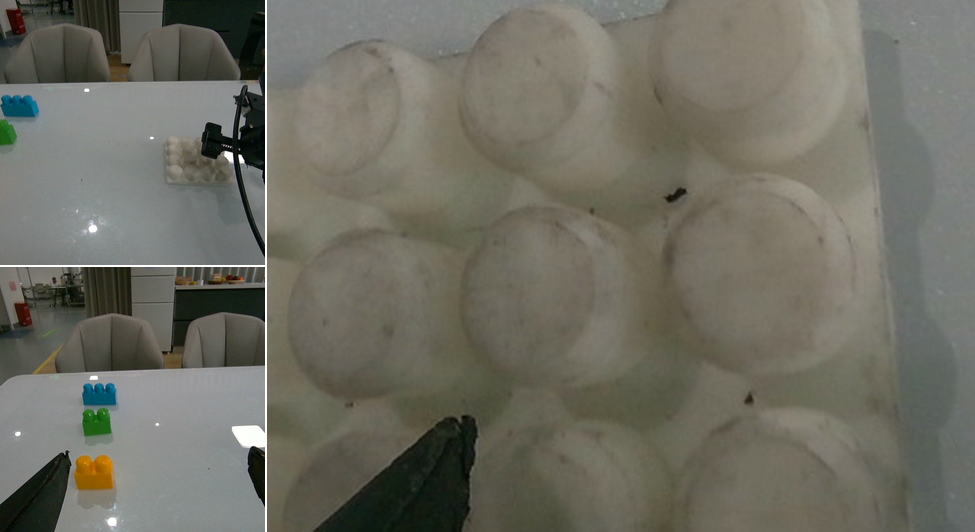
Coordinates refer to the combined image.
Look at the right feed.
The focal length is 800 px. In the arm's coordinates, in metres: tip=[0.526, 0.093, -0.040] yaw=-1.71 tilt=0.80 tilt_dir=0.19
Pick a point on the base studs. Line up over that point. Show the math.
Base studs: at (540, 297)
Where the gripper would land: (763, 423)
Error right in the picture: about -0.032 m
Error up in the picture: about 0.017 m
Picture right, in the arm's axes = (cos(yaw), sin(yaw)) = (cos(-1.71), sin(-1.71)) = (-0.139, -0.990)
Picture up, in the arm's axes = (-sin(yaw), cos(yaw)) = (0.990, -0.139)
Move = error right * picture right + error up * picture up = -0.032 * (-0.139, -0.990) + 0.017 * (0.990, -0.139) = (0.021, 0.029) m
Goal = tip + move = (0.526, 0.093) + (0.021, 0.029) = (0.547, 0.122) m
Length of the move = sqrt(0.021^2 + 0.029^2) = 0.036 m
Already lined up (within 0.02 m)? 0.036 >= 0.02, so no
